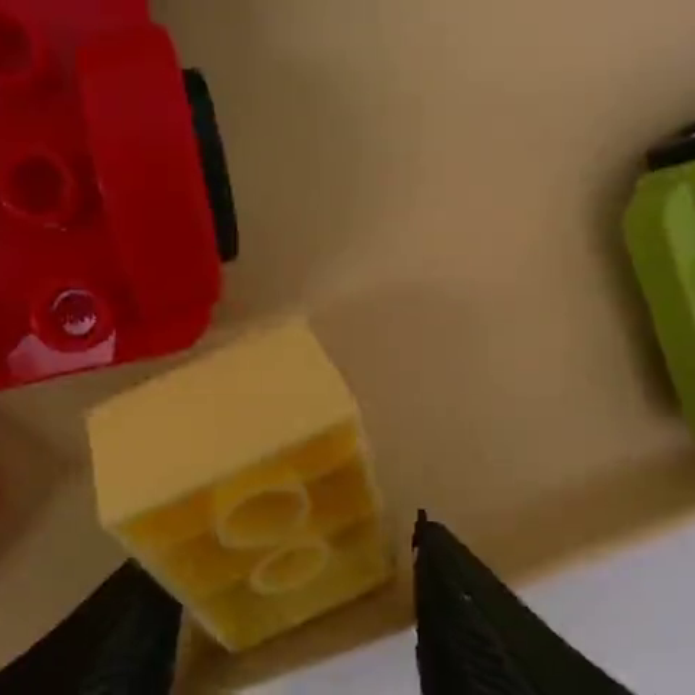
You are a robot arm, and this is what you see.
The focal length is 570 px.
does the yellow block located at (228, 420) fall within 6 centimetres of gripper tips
Yep.
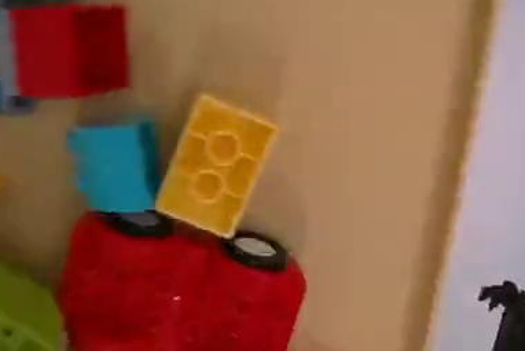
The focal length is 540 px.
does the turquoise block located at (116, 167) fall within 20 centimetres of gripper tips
Yep.
